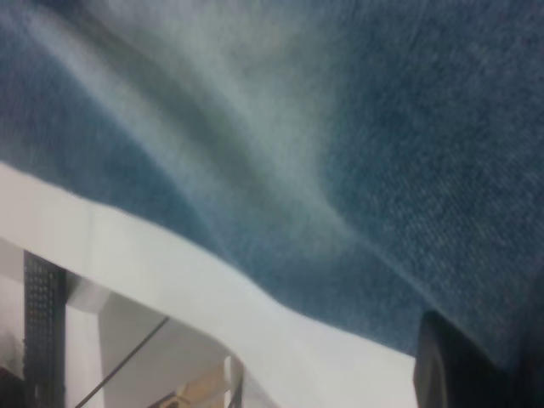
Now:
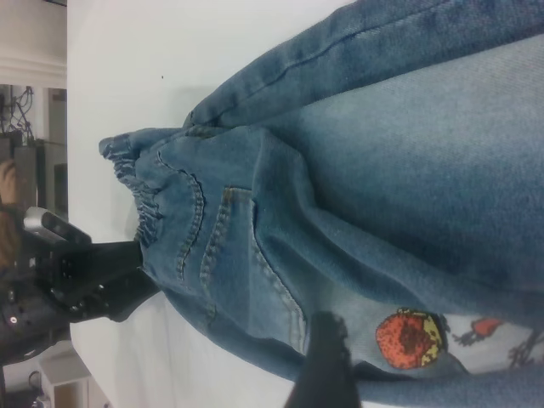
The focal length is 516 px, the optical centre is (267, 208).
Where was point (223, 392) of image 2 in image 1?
out of view
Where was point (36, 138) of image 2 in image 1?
out of view
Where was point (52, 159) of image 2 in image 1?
out of view
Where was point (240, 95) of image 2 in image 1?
out of view
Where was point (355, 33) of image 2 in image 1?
out of view
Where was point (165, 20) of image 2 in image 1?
out of view
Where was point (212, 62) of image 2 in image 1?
out of view
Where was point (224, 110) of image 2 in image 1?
out of view
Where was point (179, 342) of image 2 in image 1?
out of view
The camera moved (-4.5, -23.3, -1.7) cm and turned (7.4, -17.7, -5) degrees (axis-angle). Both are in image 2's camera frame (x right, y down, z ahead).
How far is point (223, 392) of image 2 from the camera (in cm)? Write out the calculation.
Same point in image 1: out of view, so can't triangulate
Depth ≈ 42.7 cm
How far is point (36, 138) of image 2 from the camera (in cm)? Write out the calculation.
Same point in image 1: out of view, so can't triangulate
Depth ≈ 158.2 cm
